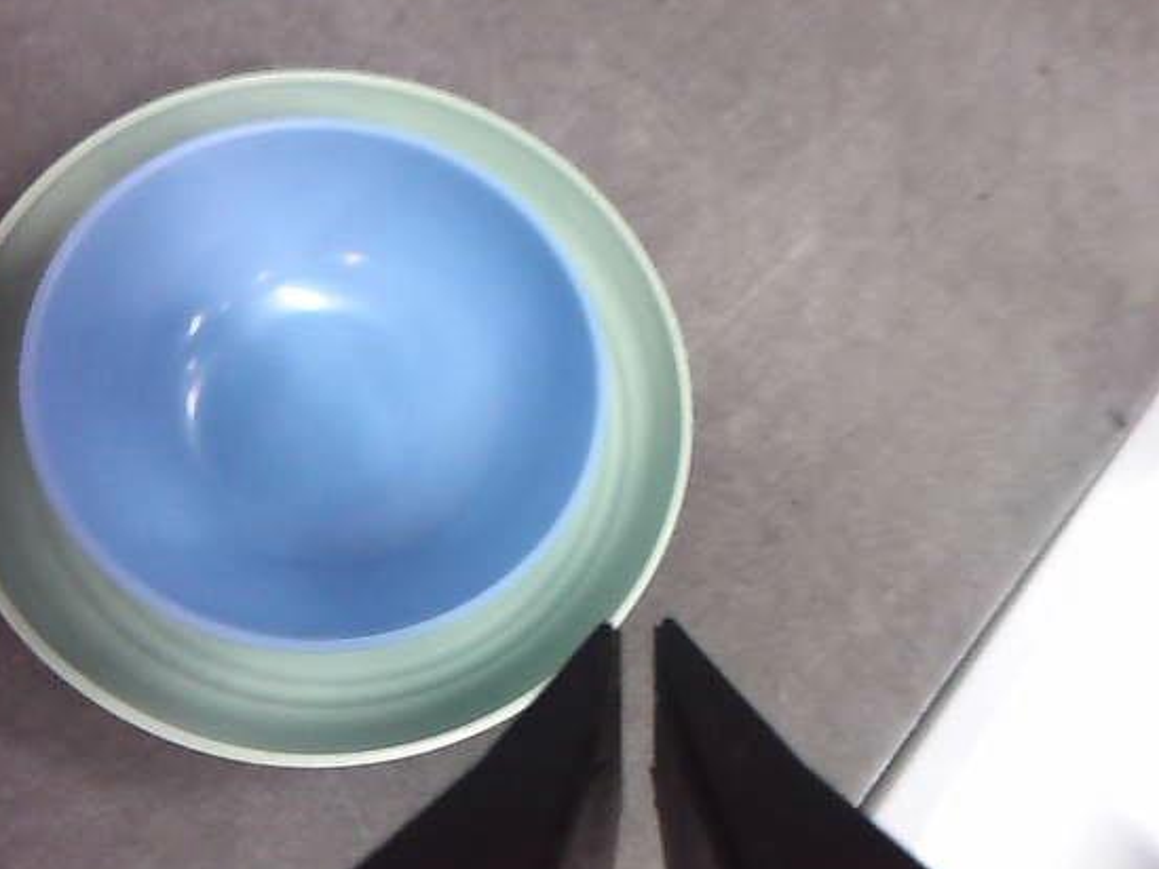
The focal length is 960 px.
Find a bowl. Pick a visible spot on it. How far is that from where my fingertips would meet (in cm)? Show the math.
Where the fingertips would meet: pixel (646, 651), depth ≈ 12.3 cm
Bowl: pixel (309, 380), depth ≈ 29.1 cm
Ahead = object depth - fingertip depth = 29.1 - 12.3 = 16.8 cm
Right of the fingertips ≈ -10.1 cm
Down from the fingertips ≈ -4.2 cm
Straight-line distance = sqrt(ahead^2 + right^2 + down^2) = sqrt(16.8^2 + (-10.1)^2 + (-4.2)^2) = 20.0 cm
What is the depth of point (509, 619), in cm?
29.2
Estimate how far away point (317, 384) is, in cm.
29.1
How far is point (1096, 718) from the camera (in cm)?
34.8
